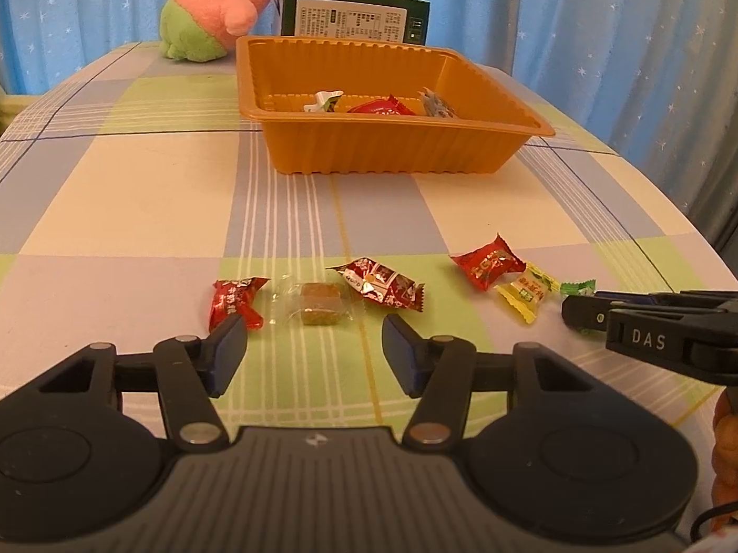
- If the small red twisted candy located at column 234, row 303 and the yellow wrapped candy located at column 526, row 289 were packed into a tray keeping their left-to-right order from the photo, which end would the yellow wrapped candy located at column 526, row 289 go in, left or right?
1: right
2: left
- 1
- To keep a napkin apart from the red pillow-shaped candy located at column 486, row 261, which side of the photo, left or right, should it be placed on?
1: right
2: left
- 2
